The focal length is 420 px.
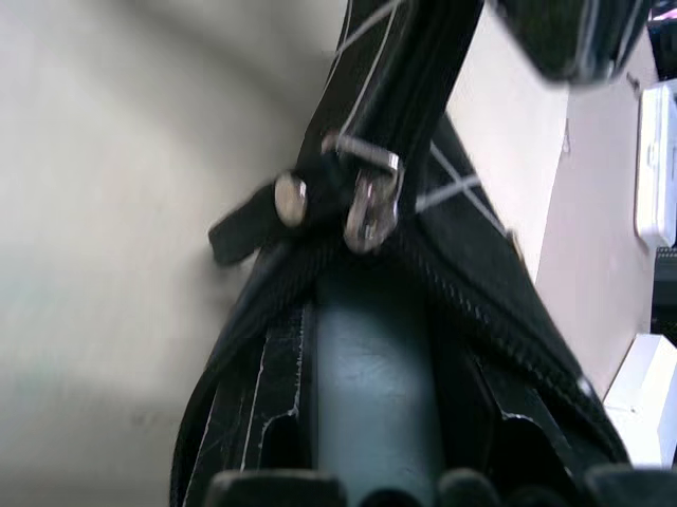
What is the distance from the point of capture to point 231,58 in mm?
134

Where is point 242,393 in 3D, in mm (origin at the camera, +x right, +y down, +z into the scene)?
(-14, 21, 63)

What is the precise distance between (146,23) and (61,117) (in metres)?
0.04

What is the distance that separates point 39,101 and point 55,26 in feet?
0.07

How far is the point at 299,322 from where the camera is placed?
0.234 feet

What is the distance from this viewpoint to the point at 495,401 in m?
0.06

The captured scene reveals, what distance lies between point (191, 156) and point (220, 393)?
82 millimetres

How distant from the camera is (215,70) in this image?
0.427ft

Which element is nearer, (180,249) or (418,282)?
(418,282)

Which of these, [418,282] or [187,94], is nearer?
[418,282]

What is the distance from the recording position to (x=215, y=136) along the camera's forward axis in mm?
129

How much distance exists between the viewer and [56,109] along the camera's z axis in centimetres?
10.1

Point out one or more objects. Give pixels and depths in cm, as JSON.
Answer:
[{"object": "highlighter", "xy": [370, 397], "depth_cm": 7.1}]

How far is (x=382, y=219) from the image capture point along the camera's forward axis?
0.213 ft

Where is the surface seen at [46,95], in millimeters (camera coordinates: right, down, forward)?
(-69, -38, 99)

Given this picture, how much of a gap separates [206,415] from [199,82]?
0.334 feet

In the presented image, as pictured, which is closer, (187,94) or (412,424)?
(412,424)

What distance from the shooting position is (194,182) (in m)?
0.12
